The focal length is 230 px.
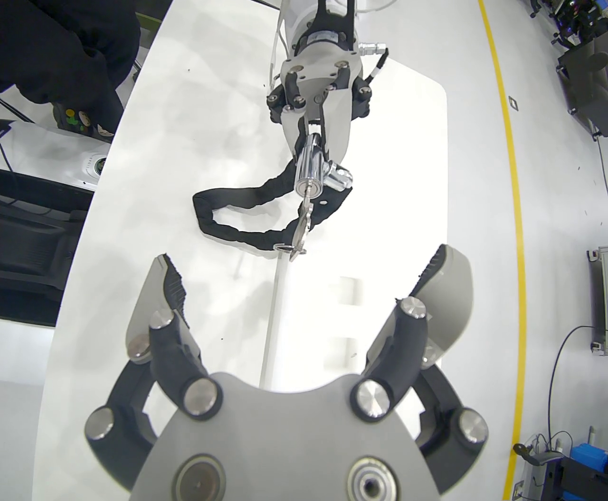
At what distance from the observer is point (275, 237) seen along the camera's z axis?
1.128 feet

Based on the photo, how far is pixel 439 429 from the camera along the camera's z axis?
6.5 cm

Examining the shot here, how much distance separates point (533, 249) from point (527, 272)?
217mm

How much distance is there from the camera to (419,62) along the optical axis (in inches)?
60.98

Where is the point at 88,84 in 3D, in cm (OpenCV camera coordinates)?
(-42.7, -32.9, 43.7)

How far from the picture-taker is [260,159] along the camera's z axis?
0.367 meters

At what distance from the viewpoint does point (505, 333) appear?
136.9 cm

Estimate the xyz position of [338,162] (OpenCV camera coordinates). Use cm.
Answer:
(3.2, -5.8, 16.7)

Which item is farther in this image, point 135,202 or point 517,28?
point 517,28

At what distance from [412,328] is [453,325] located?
1.4 centimetres

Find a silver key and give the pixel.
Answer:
[299,227]

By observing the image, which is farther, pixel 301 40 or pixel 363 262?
pixel 363 262

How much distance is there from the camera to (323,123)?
151mm

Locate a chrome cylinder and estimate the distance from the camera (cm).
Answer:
(308,165), 15.1 cm

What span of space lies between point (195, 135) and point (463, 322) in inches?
15.50

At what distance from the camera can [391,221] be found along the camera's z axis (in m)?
0.413

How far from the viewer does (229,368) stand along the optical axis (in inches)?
12.28

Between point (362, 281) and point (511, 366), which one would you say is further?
point (511, 366)

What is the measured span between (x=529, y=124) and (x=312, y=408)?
3077mm
